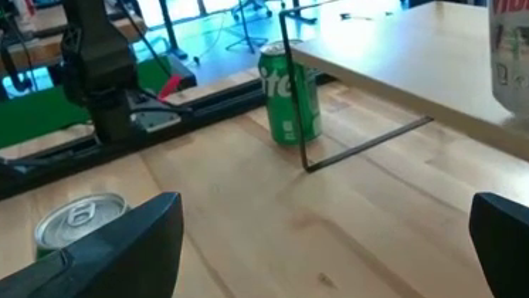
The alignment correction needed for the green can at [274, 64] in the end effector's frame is 3.6 centimeters to the left and 4.7 centimeters down.
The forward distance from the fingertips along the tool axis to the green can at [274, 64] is 41.9 centimeters.
